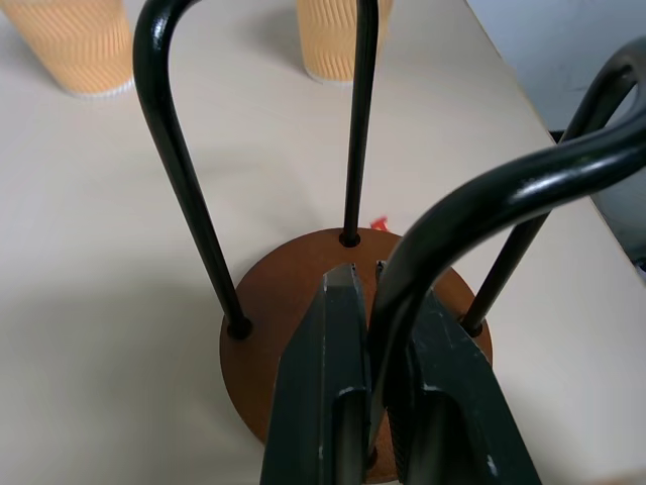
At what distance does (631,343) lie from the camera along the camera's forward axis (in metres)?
0.193

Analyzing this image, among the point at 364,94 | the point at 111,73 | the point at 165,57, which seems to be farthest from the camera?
the point at 111,73

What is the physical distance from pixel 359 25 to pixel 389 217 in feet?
0.411

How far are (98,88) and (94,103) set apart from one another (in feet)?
0.035

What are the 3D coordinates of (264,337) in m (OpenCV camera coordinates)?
(-0.023, 0.037, 0.157)

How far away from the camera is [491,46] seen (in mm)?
310

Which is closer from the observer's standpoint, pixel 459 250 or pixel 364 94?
pixel 459 250

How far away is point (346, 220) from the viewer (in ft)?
0.565

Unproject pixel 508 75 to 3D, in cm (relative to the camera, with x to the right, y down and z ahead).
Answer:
(13.7, -12.6, 29.3)

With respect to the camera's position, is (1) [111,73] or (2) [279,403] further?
(1) [111,73]

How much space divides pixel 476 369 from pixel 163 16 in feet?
0.266

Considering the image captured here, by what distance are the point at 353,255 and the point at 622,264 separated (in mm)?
154

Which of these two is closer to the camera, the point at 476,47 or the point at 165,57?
the point at 165,57

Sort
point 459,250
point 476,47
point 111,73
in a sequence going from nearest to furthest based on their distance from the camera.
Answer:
1. point 459,250
2. point 111,73
3. point 476,47

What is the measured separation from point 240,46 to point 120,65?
0.282 feet

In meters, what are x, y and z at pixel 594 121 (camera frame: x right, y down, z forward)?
(0.056, -0.026, 0.082)

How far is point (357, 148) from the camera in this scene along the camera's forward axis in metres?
0.139

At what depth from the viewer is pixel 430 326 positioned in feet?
0.227

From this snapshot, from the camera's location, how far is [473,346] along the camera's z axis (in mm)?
66

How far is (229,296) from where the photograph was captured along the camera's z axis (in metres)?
0.136

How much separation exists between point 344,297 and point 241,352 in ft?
0.296

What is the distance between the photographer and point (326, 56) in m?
0.255

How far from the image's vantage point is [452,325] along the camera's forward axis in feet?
0.228
